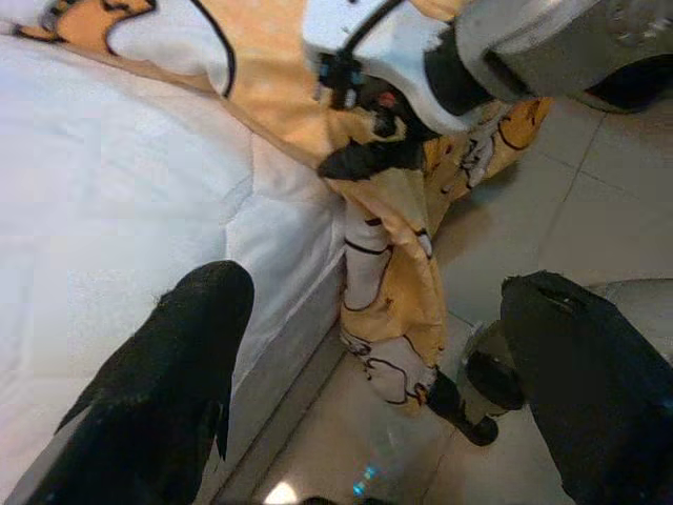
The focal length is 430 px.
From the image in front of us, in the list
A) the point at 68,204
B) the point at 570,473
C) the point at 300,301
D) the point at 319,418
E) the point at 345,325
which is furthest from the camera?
the point at 319,418

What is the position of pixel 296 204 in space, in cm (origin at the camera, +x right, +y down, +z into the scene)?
(-3.6, -3.8, 35.4)

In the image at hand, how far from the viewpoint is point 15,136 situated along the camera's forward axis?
1.021ft

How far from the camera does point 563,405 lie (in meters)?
0.08

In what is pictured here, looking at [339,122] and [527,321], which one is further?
[339,122]

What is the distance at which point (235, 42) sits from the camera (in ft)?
1.04

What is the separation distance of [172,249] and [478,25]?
0.755 feet

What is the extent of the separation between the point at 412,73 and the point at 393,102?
0.02m

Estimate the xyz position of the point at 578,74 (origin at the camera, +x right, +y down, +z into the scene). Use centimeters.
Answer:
(10.6, -7.8, 18.7)

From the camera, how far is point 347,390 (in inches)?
32.57

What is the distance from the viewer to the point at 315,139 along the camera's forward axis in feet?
1.07

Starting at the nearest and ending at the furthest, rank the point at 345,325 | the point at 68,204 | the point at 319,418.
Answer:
1. the point at 68,204
2. the point at 345,325
3. the point at 319,418

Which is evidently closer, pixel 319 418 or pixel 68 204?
pixel 68 204

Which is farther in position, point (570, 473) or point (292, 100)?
point (292, 100)

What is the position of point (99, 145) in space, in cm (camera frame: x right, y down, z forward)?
(-17.8, -7.8, 31.4)

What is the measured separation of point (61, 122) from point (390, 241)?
289 mm

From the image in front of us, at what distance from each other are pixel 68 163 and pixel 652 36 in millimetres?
346

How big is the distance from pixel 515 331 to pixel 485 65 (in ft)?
0.49

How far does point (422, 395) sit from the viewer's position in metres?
0.61

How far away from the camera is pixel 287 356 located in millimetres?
446

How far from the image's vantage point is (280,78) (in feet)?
1.04

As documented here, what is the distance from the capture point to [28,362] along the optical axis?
0.814ft
